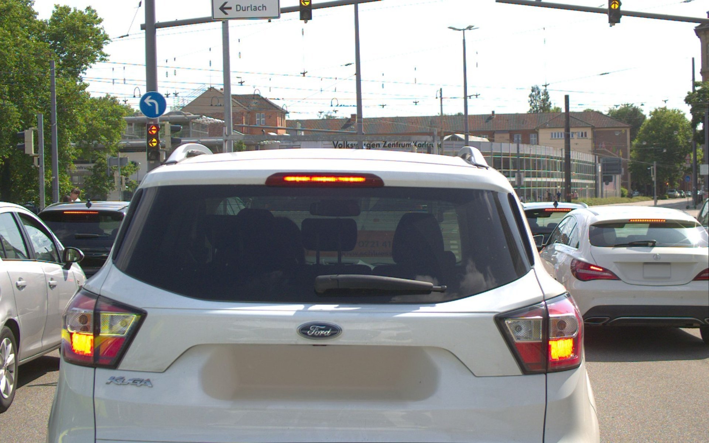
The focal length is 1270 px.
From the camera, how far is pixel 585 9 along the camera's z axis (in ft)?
92.5

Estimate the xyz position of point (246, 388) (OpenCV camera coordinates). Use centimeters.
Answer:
(-31, 50, 370)

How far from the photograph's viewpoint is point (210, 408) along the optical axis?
359 centimetres

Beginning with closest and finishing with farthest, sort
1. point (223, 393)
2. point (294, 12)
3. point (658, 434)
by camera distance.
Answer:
point (223, 393), point (658, 434), point (294, 12)

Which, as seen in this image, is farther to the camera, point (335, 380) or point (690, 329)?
point (690, 329)

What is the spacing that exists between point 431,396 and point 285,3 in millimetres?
24727

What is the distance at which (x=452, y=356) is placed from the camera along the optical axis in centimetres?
361

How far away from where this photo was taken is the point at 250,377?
3.60 m

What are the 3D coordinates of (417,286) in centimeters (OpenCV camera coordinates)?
(18, 20, 359)

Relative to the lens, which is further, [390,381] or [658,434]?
[658,434]

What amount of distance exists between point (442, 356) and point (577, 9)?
25.6 meters

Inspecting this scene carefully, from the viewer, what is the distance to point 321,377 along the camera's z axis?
11.8ft

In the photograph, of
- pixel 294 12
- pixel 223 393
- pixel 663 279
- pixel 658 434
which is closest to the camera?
pixel 223 393

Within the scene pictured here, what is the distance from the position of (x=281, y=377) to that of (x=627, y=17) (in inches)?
1009

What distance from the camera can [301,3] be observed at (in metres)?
27.7

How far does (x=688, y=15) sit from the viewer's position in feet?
92.7

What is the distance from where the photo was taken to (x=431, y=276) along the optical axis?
3.61 m

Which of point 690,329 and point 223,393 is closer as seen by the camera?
point 223,393

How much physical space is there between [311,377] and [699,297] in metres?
9.27

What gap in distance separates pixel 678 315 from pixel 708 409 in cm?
301

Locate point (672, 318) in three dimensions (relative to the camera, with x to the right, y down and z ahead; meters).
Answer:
(3.08, 0.97, 12.17)

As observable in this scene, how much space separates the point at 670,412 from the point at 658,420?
1.27ft

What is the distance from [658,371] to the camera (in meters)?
11.2
